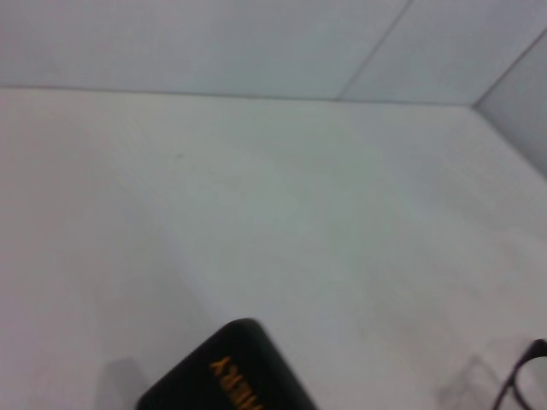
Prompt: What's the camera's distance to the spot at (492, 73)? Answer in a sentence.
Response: From the lens, the spot at (492, 73) is about 30.8 inches away.

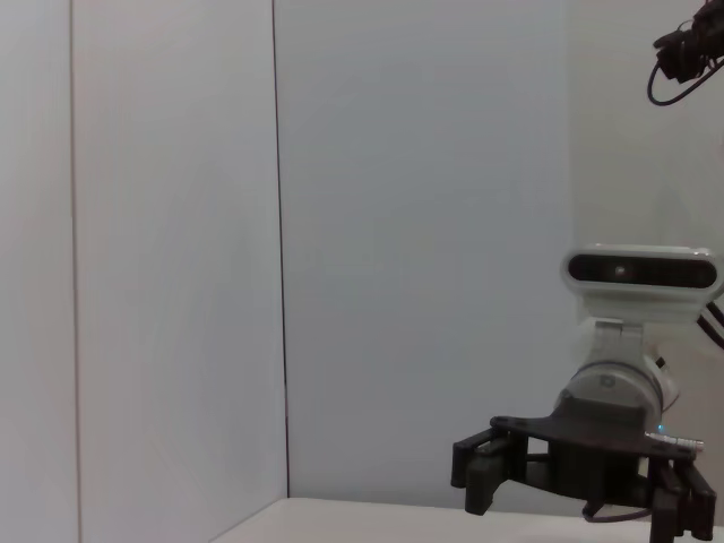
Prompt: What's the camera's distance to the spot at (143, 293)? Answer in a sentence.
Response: From the lens, the spot at (143, 293) is about 24.8 inches away.

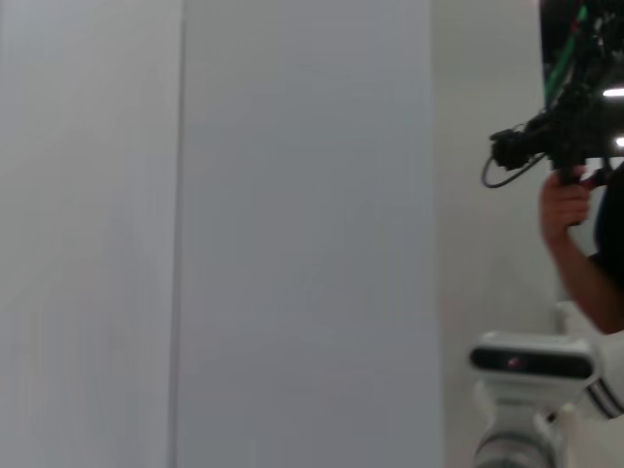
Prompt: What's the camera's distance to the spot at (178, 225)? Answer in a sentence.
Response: From the lens, the spot at (178, 225) is about 32.3 inches away.

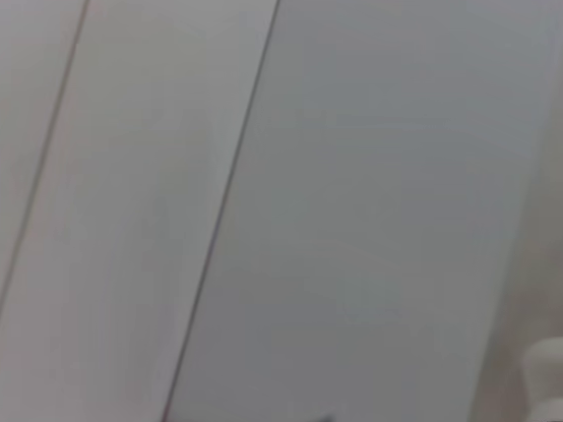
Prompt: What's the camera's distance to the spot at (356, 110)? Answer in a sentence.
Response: From the lens, the spot at (356, 110) is about 30.3 inches away.

